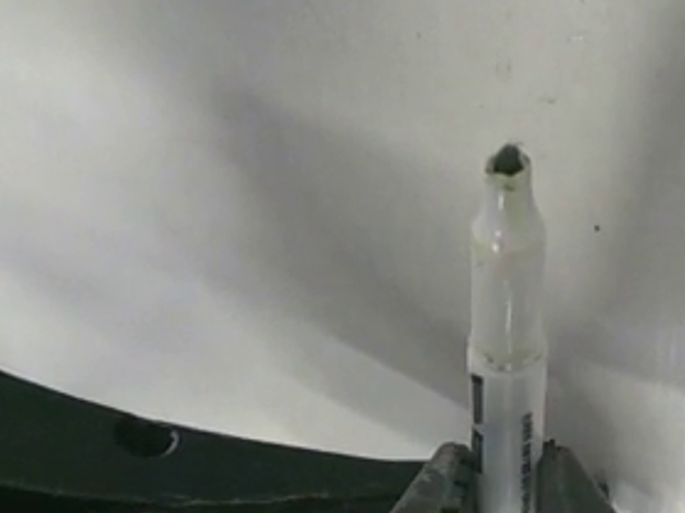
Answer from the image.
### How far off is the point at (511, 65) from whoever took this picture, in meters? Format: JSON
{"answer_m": 0.143}

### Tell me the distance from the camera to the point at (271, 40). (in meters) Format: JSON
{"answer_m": 0.181}

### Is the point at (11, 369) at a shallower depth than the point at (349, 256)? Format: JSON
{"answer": false}

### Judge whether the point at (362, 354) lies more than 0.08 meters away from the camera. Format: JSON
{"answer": true}

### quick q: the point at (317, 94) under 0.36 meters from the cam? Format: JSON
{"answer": true}

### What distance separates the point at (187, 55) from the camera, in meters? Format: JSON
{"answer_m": 0.202}

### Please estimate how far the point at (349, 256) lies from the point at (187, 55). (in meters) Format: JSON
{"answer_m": 0.051}

